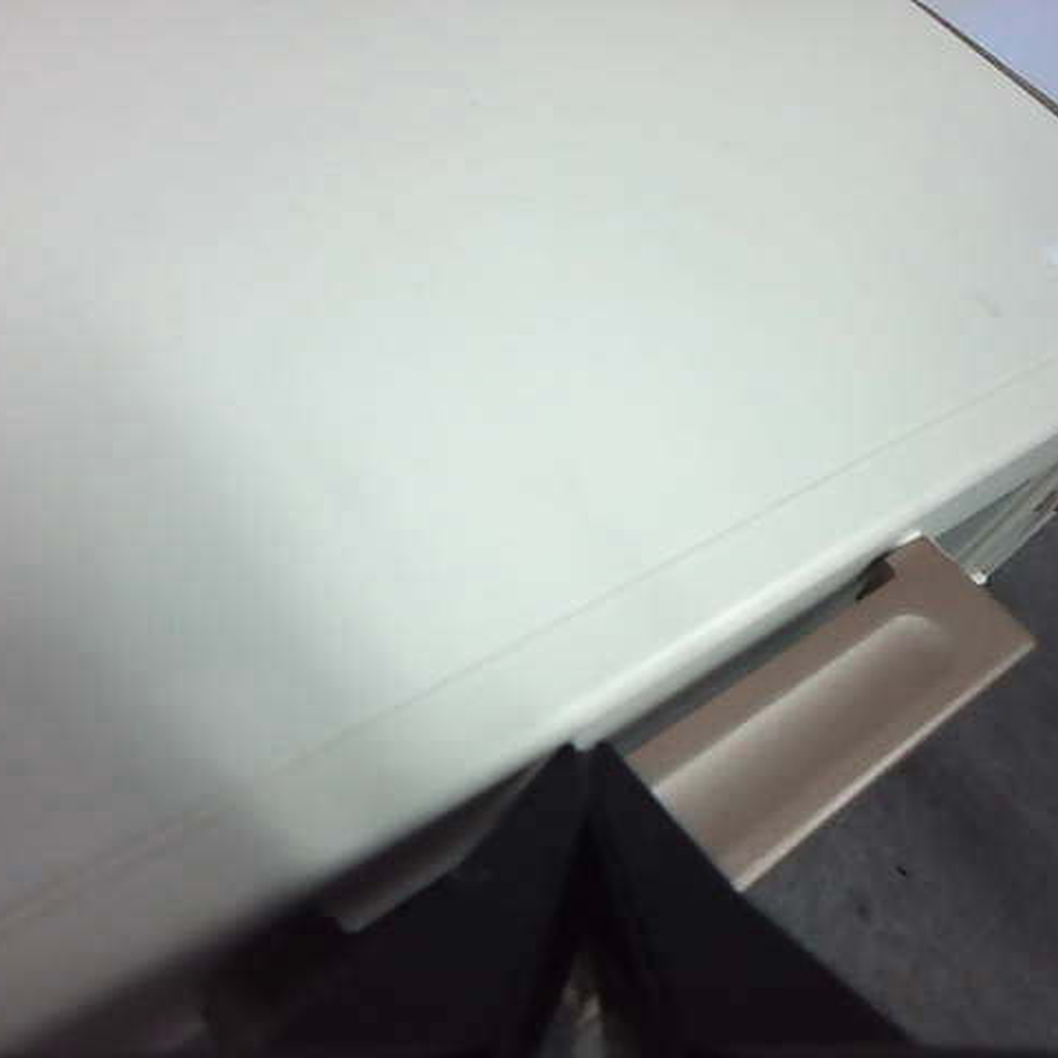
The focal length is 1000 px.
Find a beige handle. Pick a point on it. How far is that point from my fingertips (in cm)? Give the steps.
Where the fingertips would meet: at (595, 770), depth ≈ 12.3 cm
Beige handle: at (783, 748), depth ≈ 14.2 cm
Forward = object depth − fingertip depth = 14.2 − 12.3 = 1.9 cm
Right of the fingertips ≈ 2.7 cm
Down from the fingertips ≈ 0.1 cm
Distance = √(forward² + right² + down²) = √(1.9² + 2.7² + 0.1²) = 3.3 cm
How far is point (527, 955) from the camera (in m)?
0.083
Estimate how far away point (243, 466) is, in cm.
12.8
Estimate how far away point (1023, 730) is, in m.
0.408
